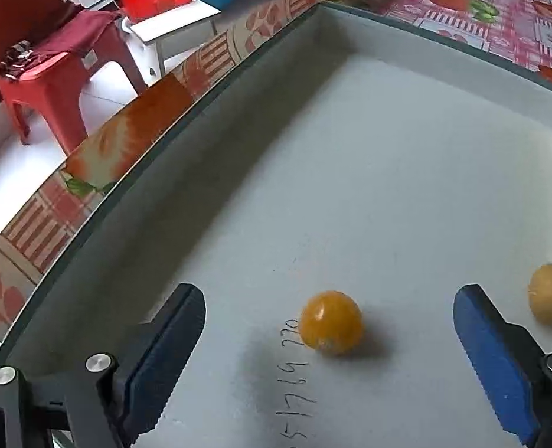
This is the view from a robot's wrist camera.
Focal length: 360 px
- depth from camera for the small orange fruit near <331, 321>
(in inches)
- 4.8 inches
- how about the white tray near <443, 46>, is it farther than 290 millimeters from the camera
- No
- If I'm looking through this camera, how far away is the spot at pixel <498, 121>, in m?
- 0.207 meters
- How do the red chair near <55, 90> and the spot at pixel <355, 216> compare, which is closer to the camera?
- The spot at pixel <355, 216>
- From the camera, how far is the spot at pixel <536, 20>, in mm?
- 316 millimeters
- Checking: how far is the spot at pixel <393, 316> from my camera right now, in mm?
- 142 millimeters
